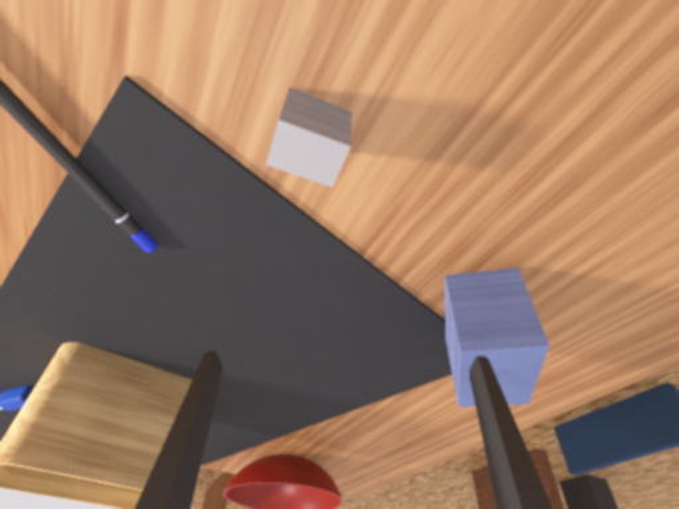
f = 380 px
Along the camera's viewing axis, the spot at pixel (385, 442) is 42.5 cm out.
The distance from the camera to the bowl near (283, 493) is 50.4 cm.
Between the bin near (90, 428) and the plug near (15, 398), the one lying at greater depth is the plug.
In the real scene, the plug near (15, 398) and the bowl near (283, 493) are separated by 32.8 cm, point to point.
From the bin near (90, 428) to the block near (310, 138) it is 26.4 cm.
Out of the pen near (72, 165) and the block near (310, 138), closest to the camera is the block.
